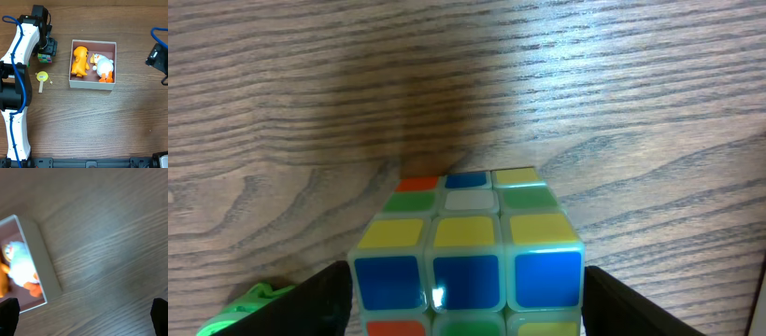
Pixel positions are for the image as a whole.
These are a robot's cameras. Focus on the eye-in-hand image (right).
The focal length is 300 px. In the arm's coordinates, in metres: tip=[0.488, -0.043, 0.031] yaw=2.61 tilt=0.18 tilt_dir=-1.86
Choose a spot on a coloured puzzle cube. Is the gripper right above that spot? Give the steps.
Coloured puzzle cube: pixel (467, 247)
Where the gripper would land: (465, 275)
Error right in the image ≈ 0.002 m
Error up in the image ≈ 0.022 m
Image right, in the arm's axes = (cos(yaw), sin(yaw)) = (cos(2.61), sin(2.61)) = (-0.862, 0.507)
Image up, in the arm's axes = (-sin(yaw), cos(yaw)) = (-0.507, -0.862)
Move = error right · image right + error up · image up = 0.002 · (-0.862, 0.507) + 0.022 · (-0.507, -0.862) = (-0.013, -0.018) m
Goal = tip + move = (0.488, -0.043) + (-0.013, -0.018) = (0.475, -0.061) m
Distance to move = √((-0.013)² + (-0.018)²) = 0.022 m
Lined up (within 0.02 m)? 0.022 ≥ 0.02, so no
